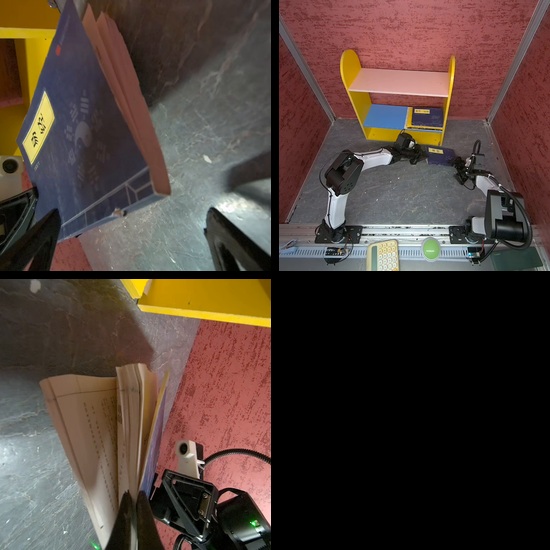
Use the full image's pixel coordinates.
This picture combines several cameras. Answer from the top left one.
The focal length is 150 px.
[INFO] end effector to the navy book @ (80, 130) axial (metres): 0.033
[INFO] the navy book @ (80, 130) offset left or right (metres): 0.033 left
